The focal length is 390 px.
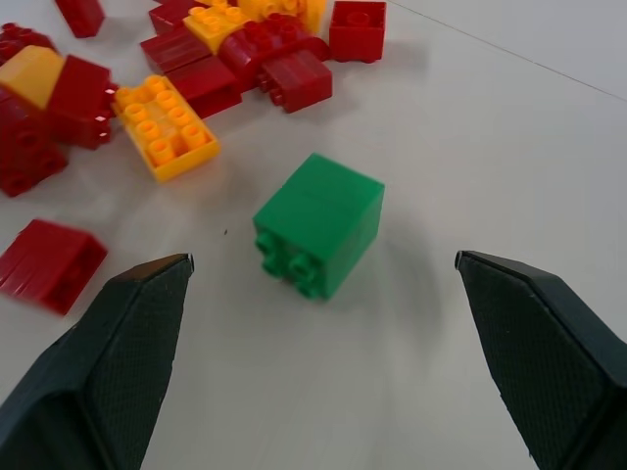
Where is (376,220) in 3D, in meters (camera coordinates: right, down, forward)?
(0.027, -0.005, 0.149)

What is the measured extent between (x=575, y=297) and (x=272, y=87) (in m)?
0.18

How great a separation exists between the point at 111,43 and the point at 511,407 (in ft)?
0.95

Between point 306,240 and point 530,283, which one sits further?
point 306,240

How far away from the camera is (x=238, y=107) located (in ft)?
0.70

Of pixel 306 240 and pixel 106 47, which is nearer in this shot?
pixel 306 240

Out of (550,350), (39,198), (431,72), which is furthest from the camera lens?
(431,72)

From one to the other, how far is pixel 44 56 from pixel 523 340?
239 mm

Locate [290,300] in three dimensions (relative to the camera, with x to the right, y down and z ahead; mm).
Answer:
(-7, 25, 146)

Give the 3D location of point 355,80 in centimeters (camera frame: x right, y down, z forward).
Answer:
(2.7, -8.9, 22.3)

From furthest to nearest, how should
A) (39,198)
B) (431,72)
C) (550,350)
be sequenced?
(431,72)
(39,198)
(550,350)

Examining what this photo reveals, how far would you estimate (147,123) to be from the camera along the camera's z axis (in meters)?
0.18

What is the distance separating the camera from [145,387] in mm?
70

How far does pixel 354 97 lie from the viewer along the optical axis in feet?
0.71

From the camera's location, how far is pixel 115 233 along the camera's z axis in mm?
168

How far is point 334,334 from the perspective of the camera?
138mm

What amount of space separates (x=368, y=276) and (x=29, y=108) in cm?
17.5

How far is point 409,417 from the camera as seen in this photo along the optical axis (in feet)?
0.40

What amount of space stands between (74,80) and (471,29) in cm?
23.9

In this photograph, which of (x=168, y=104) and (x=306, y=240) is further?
(x=168, y=104)

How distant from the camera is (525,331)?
2.83 inches

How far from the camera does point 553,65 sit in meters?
0.23

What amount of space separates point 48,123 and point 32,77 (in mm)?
26
